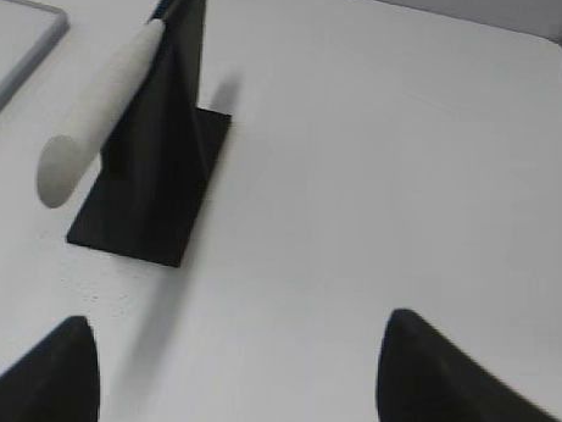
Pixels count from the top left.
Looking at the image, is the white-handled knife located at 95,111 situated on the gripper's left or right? left
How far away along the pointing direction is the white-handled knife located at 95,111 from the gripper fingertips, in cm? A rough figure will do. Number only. 17
